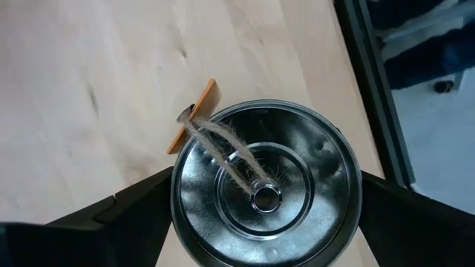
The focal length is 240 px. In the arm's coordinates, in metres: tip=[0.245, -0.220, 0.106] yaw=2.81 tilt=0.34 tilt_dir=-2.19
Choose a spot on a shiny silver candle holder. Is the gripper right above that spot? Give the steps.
Shiny silver candle holder: at (268, 185)
Spot straight below the gripper: (261, 178)
Gap right in the picture ≈ -0.002 m
Gap up in the picture ≈ 0.002 m
Picture right, in the arm's axes = (cos(yaw), sin(yaw)) = (cos(2.81), sin(2.81)) = (-0.946, 0.326)
Picture up, in the arm's axes = (-sin(yaw), cos(yaw)) = (-0.326, -0.946)
Move = gap right × picture right + gap up × picture up = -0.002 × (-0.946, 0.326) + 0.002 × (-0.326, -0.946) = (0.001, -0.003) m
Goal = tip + move = (0.245, -0.220) + (0.001, -0.003) = (0.246, -0.223) m
Distance to move = √(0.001² + (-0.003)²) = 0.003 m
Lined up (within 0.02 m)? 0.003 < 0.02, so yes
